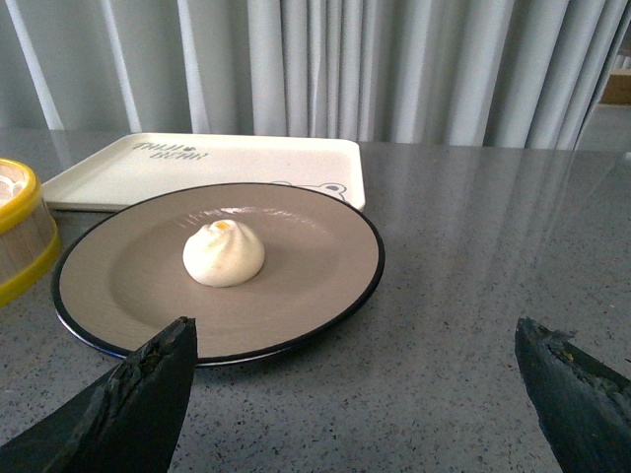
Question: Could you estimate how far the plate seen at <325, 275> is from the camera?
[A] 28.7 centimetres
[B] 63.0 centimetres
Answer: [A] 28.7 centimetres

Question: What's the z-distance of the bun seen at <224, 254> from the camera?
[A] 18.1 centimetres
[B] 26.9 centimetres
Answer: [B] 26.9 centimetres

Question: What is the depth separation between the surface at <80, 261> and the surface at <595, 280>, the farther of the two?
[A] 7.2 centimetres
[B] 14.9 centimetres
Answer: [A] 7.2 centimetres

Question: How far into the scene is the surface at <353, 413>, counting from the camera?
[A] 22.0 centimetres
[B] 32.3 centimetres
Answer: [A] 22.0 centimetres

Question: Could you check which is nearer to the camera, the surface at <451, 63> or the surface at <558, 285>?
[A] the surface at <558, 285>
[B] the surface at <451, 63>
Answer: [A] the surface at <558, 285>

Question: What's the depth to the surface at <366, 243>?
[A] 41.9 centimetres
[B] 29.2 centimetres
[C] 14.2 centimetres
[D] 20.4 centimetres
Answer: [B] 29.2 centimetres

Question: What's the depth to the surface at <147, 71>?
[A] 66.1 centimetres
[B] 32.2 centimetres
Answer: [A] 66.1 centimetres

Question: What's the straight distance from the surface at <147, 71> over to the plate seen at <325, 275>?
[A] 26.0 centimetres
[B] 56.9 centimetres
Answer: [B] 56.9 centimetres

